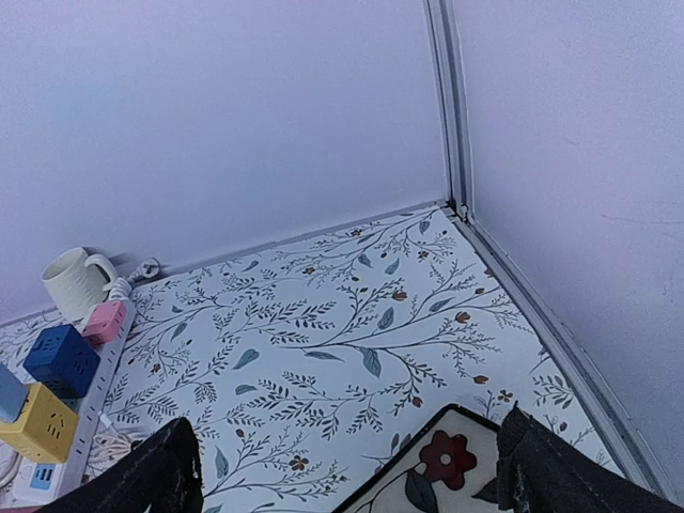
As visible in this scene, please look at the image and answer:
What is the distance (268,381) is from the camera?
1.073 ft

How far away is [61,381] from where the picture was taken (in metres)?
0.281

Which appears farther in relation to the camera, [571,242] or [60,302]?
[60,302]

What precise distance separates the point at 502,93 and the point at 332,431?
380mm

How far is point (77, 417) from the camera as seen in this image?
27.8 centimetres

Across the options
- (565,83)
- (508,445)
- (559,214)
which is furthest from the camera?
(559,214)

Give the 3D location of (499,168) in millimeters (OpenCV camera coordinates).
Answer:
(193, -106, 416)

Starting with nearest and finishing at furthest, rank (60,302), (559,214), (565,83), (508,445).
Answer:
1. (508,445)
2. (565,83)
3. (559,214)
4. (60,302)

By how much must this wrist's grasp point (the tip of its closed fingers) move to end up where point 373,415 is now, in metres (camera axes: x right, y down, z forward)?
(0.023, 0.079, 0.184)

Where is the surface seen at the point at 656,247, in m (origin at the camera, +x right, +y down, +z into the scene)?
(0.220, -0.005, 0.190)

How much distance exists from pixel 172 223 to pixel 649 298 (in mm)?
587

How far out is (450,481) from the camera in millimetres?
208

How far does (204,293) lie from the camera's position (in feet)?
1.527

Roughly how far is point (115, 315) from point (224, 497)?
267 mm

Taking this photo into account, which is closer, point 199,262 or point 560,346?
point 560,346

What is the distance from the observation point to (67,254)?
0.492 metres

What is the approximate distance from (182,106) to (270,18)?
0.541 feet

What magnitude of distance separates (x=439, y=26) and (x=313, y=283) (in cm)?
37.3

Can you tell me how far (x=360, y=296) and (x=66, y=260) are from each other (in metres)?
0.495

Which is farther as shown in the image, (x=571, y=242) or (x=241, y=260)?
(x=241, y=260)

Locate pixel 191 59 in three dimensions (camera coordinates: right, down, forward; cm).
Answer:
(-19.8, -25.3, 39.9)

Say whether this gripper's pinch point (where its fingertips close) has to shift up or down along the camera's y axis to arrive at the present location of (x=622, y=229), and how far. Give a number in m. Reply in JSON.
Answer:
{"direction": "up", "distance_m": 0.072}

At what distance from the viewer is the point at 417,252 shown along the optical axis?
0.441 m

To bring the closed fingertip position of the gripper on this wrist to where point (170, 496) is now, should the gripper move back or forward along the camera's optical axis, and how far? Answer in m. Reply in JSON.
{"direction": "back", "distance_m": 0.018}

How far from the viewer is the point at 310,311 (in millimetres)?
396

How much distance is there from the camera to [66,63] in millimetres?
357

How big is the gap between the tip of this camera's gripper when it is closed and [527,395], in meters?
0.228
